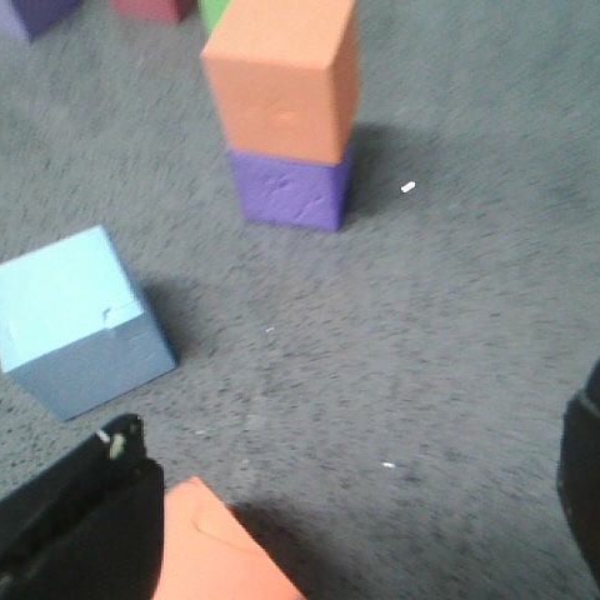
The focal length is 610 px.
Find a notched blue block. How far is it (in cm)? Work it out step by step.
Location: (65, 318)
Opposite edges: (34, 251), (106, 400)
Span in the image = √((106 - 34)² + (400 - 251)²) = 165 px
Real span ≈ 8.1 cm
Distance = focal length · real span / span in the image = 610 · 8.1 / 165 = 29.9 cm
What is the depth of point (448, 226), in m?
0.377
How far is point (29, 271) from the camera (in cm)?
29.6
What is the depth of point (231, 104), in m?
0.305
